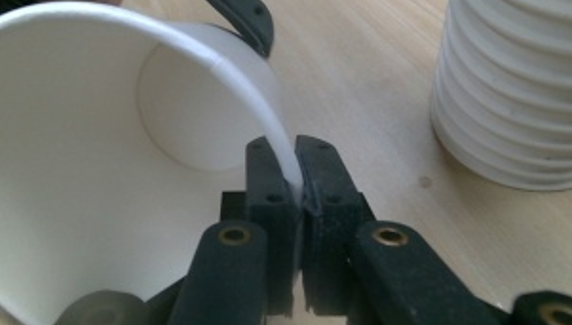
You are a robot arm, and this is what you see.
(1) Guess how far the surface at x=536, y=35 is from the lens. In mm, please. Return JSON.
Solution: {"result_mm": 127}
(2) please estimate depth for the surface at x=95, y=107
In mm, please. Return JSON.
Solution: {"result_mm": 154}
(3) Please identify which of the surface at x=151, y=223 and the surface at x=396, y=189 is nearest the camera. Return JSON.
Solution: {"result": "surface at x=151, y=223"}
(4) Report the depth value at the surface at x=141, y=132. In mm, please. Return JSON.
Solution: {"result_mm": 173}
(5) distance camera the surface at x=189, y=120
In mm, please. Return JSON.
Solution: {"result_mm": 175}
